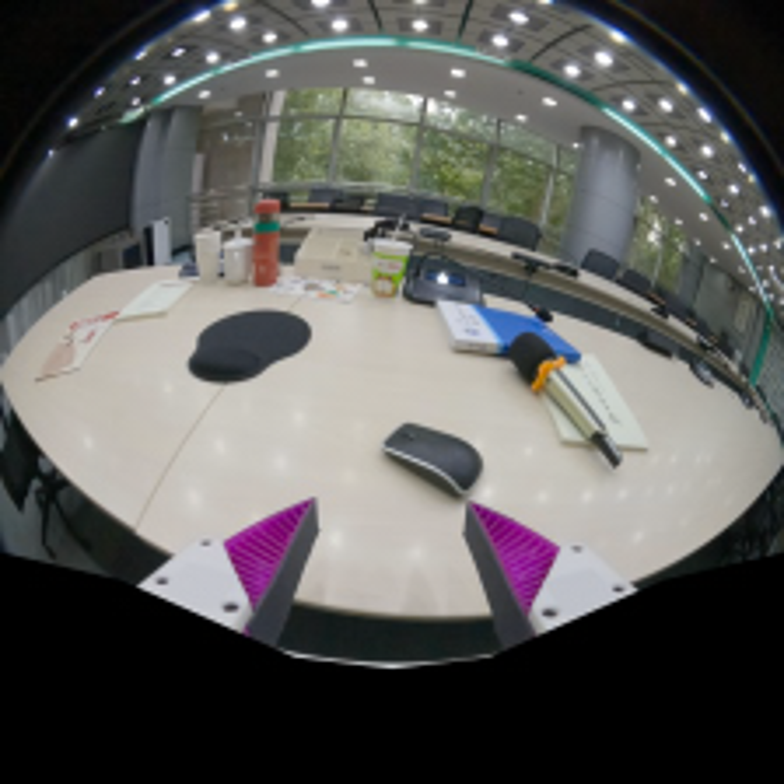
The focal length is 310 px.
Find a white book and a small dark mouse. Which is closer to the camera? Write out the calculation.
White book: at (159, 299), depth ≈ 57.1 cm
Small dark mouse: at (439, 460), depth ≈ 29.5 cm
Comparison: 29.5 < 57.1
Answer: small dark mouse
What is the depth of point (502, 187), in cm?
418.0
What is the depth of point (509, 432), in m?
0.39
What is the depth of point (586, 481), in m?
0.33
